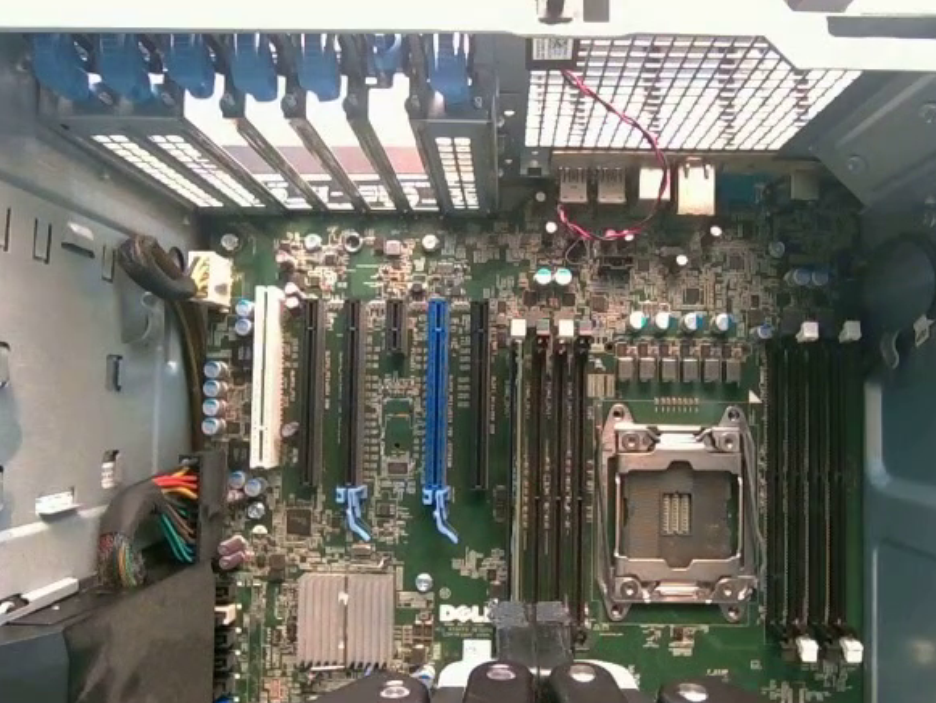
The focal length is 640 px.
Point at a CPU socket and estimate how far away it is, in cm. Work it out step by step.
Pixel: (677, 515)
Endpoints: (675, 426), (675, 603)
Apparent size = 603 - 426 = 177 px
Actual size ≈ 8.5 cm
Distance = focal length * actual size / apparent size = 640 * 8.5 / 177 = 30.7 cm
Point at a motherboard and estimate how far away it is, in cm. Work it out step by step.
Pixel: (487, 421)
Endpoints: (229, 457), (859, 453)
Apparent size = sqrt((859 - 229)^2 + (457 - 453)^2) = 630 px
Actual size ≈ 31.0 cm
Distance = focal length * actual size / apparent size = 640 * 31.0 / 630 = 31.5 cm
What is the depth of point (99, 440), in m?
0.25
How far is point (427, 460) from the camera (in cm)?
30.5
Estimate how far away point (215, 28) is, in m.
0.17
